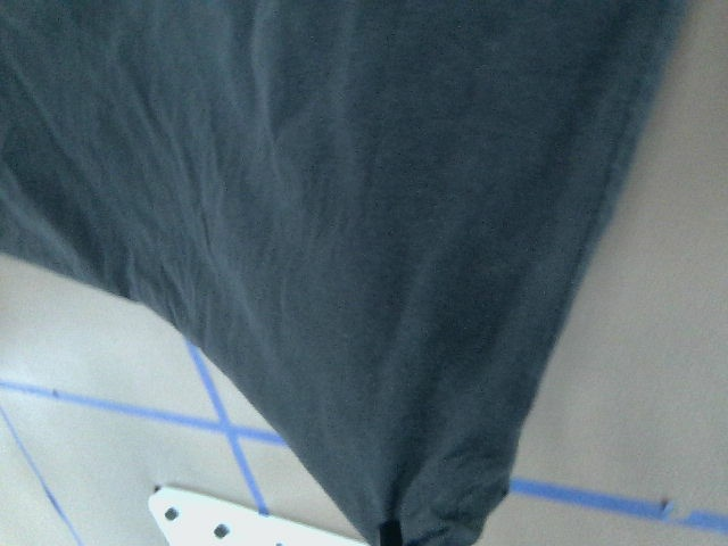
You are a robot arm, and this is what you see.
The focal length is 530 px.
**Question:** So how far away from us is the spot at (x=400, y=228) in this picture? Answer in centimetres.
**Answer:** Approximately 21.2 centimetres.

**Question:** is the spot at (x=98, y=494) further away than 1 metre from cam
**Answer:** no

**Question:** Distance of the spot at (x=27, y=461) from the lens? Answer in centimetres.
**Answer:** Close to 63.2 centimetres.

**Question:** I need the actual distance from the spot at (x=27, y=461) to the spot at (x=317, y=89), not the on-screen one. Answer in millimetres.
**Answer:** Just about 649 millimetres.

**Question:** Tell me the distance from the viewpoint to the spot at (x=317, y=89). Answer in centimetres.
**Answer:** Around 20.9 centimetres.

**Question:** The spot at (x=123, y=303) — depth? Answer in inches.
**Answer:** 14.9 inches or so.

